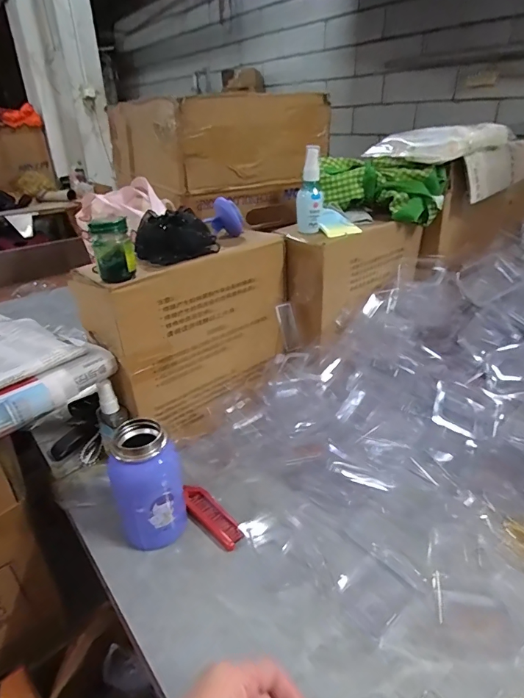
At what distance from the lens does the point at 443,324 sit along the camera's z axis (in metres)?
0.697

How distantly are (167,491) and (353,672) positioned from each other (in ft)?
0.780

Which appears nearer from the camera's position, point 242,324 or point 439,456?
point 439,456

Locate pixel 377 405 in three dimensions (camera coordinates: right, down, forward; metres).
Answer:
(0.164, 0.081, 0.601)

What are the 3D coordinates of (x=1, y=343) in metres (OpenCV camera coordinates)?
(-0.349, -0.008, 0.566)

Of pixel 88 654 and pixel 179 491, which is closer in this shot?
pixel 179 491

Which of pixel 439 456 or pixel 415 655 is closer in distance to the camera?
pixel 415 655

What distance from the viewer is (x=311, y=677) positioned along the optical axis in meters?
0.367

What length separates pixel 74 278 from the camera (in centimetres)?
54.0

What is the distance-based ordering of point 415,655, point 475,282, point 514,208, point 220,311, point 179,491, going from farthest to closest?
point 514,208 > point 475,282 > point 220,311 > point 179,491 > point 415,655

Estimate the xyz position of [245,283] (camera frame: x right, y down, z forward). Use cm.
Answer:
(-2.4, -9.4, 61.2)

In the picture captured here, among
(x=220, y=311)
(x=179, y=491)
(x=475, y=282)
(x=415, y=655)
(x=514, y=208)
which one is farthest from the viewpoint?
(x=514, y=208)

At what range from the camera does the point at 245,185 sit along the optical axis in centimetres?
81.6

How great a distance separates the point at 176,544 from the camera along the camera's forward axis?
1.625 feet

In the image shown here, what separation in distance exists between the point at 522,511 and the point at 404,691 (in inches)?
10.06

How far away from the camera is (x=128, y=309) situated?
498mm

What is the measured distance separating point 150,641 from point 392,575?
249 mm

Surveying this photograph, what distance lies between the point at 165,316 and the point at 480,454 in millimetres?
456

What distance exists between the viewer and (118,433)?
0.457 meters

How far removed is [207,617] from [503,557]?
32.2 cm

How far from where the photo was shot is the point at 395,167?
69.8cm

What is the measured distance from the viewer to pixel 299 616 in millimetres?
412

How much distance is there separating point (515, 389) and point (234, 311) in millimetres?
421
